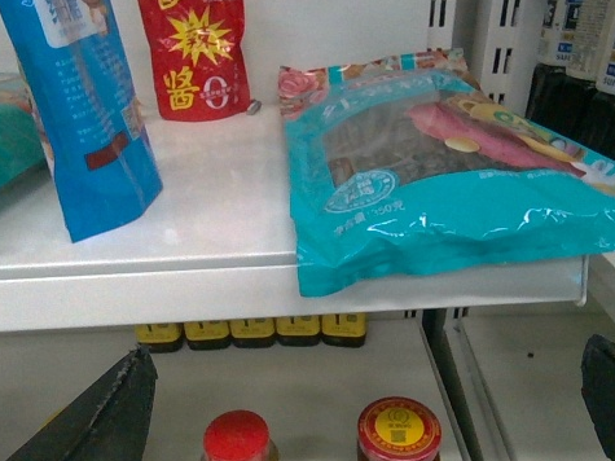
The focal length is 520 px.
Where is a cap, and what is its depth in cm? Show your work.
Position in the image: (236, 438)
Edges: (203, 442), (268, 442)
Apparent size = 268 - 203 = 65 px
Physical size: about 5.3 cm
Depth = focal length * physical size / apparent size = 520 * 5.3 / 65 = 42.4 cm
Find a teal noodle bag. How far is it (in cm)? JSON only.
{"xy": [420, 179], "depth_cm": 28.0}
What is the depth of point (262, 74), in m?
0.558
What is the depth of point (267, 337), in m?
0.685
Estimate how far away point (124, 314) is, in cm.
28.4
